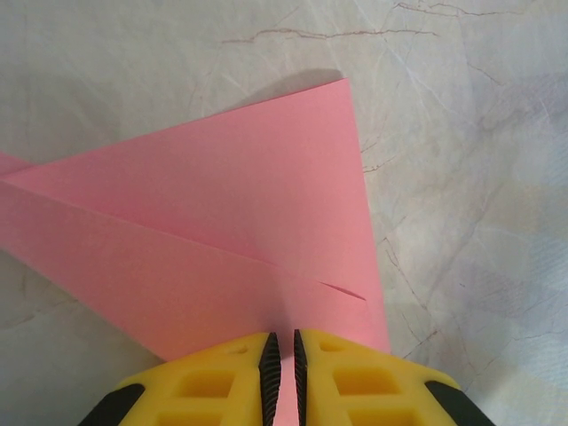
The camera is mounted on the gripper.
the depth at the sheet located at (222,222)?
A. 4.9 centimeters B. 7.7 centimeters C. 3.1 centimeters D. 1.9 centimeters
B
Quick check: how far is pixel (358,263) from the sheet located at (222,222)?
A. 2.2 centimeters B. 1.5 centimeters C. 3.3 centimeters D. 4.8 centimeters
D
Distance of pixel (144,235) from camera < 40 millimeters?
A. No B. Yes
A
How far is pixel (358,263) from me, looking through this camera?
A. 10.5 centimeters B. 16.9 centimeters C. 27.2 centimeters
A
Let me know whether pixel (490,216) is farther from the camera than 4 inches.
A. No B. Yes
B
